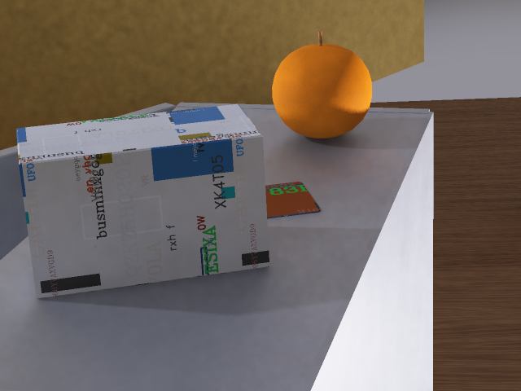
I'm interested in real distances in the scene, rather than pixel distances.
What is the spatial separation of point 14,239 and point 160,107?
0.529 feet

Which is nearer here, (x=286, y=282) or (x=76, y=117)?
(x=286, y=282)

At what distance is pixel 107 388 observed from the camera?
0.506m

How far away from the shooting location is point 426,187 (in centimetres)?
85.1

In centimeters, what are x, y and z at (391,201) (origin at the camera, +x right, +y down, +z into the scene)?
(8.0, 0.4, 69.8)

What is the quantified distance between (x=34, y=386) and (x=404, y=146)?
36.7 cm

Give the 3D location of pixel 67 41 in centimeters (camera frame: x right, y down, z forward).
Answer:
(-70.7, -56.1, 422.1)

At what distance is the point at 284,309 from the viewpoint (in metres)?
0.570

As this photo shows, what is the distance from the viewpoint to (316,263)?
0.619 m

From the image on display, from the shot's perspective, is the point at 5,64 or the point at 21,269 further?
the point at 5,64

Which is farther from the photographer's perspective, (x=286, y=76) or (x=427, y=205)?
(x=427, y=205)

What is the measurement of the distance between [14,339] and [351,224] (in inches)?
8.33

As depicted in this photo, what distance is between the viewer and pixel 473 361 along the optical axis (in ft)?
10.139

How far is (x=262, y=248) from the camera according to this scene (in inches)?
24.09

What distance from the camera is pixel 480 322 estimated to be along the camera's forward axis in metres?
3.294

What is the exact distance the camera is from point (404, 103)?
212.45 inches
